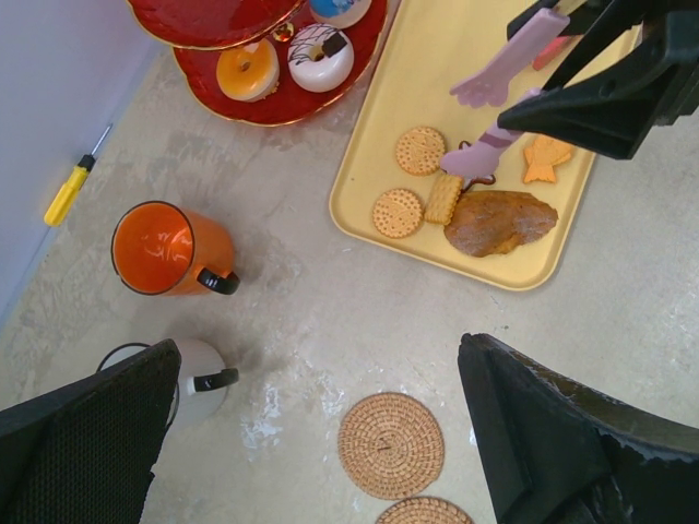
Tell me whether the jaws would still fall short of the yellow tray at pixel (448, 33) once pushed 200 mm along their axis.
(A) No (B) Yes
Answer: B
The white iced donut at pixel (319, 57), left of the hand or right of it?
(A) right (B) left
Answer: B
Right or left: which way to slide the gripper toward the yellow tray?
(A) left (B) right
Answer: B
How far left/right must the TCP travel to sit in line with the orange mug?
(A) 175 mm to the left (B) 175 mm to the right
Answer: A
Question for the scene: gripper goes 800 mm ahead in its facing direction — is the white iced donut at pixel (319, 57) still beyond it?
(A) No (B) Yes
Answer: A
